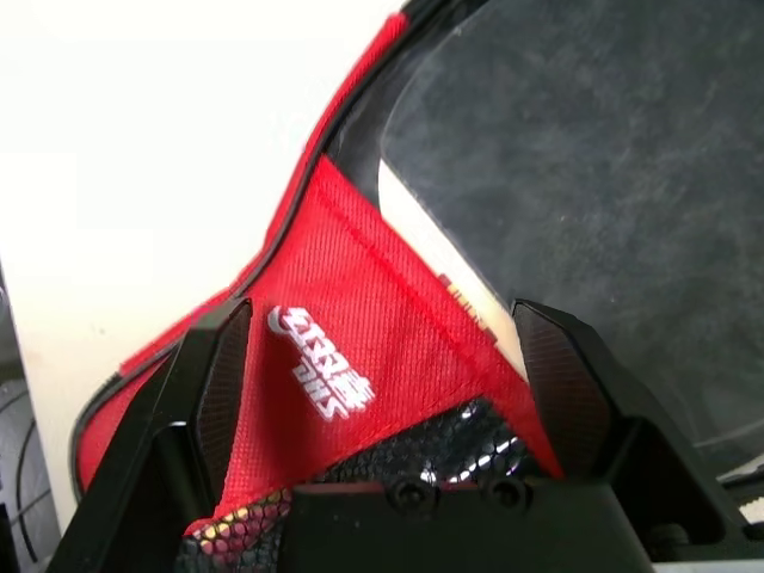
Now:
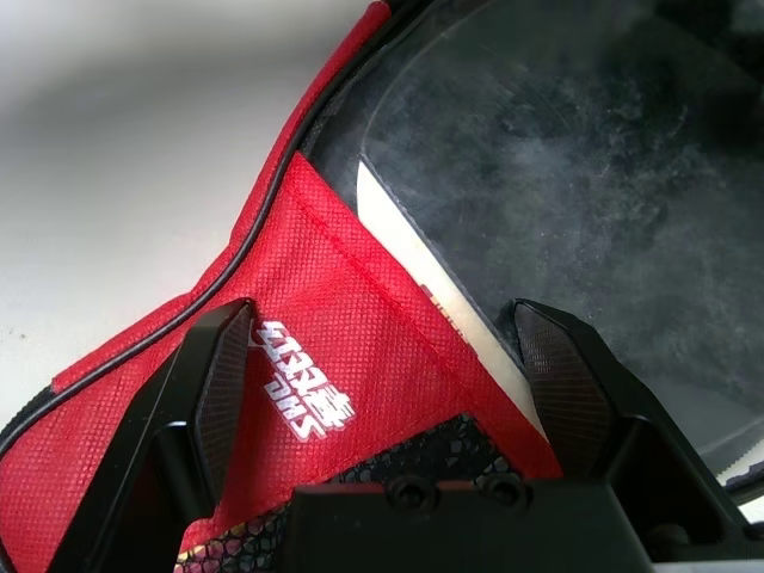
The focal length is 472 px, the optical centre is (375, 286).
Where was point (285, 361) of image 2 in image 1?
[311, 346]
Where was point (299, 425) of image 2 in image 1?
[324, 406]
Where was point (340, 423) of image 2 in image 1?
[362, 404]
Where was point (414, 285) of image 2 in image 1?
[431, 275]
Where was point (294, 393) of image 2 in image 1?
[319, 376]
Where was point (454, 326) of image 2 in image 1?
[470, 313]
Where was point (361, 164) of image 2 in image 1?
[381, 161]
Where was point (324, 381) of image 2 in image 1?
[346, 366]
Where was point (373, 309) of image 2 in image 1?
[391, 298]
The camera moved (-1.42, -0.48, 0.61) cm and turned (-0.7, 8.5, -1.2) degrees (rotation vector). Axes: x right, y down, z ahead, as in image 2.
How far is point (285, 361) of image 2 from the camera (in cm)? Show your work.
Same point in image 1: (311, 346)
Lens distortion: small
With the camera's turn undone = (311, 346) rotated by (0.7, -8.5, 1.2) degrees = (237, 340)
Parallax in x = 237 − 285 = -48 px
Pixels from centre = 237 − 375 = -138 px
Depth = (focal length × move right − pixels from centre × move ahead) / parallax = (472 × (-1.42) − (-138) × 0.61) / (-48) = (-670.24 − (-84.18)) / (-48) = -586.06 / (-48) = 12.2 cm
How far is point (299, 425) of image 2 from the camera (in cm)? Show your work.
Same point in image 1: (324, 406)
Lens distortion: small
With the camera's turn undone = (324, 406) rotated by (0.7, -8.5, 1.2) degrees = (249, 401)
Parallax in x = 249 − 299 = -50 px
Pixels from centre = 249 − 375 = -126 px
Depth = (focal length × move right − pixels from centre × move ahead) / parallax = (472 × (-1.42) − (-126) × 0.61) / (-50) = (-670.24 − (-76.86)) / (-50) = -593.38 / (-50) = 11.9 cm
